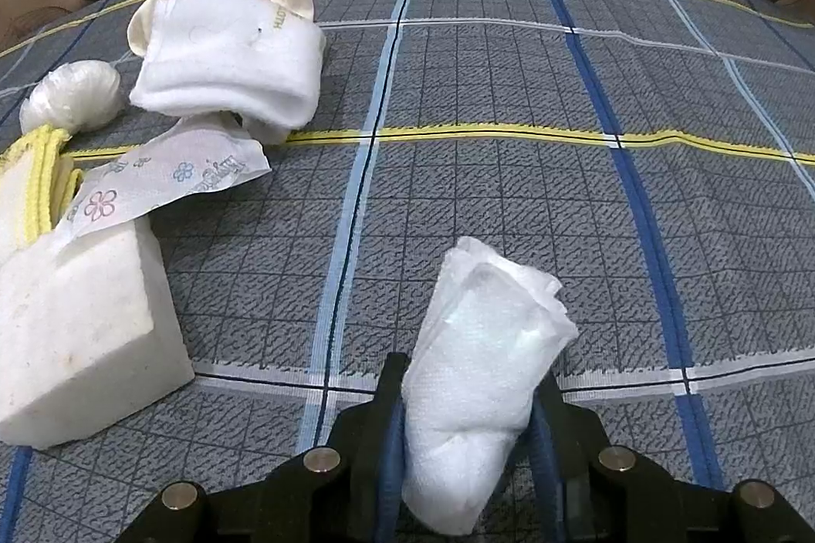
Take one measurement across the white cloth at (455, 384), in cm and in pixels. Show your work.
Real size ≈ 2.7 cm
Edges: (411, 363), (528, 420)
Size in pixels = sqrt((528 - 411)^2 + (420 - 363)^2) = 130 px
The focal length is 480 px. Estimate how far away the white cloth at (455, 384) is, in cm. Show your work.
Depth = focal length * real size / size in pixels = 480 * 2.7 / 130 = 10.0 cm
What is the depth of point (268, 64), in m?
0.162
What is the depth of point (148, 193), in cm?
12.7
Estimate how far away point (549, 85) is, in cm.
21.7
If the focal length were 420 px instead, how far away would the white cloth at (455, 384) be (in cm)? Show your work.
Depth = focal length * real size / size in pixels = 420 * 2.7 / 130 = 8.7 cm
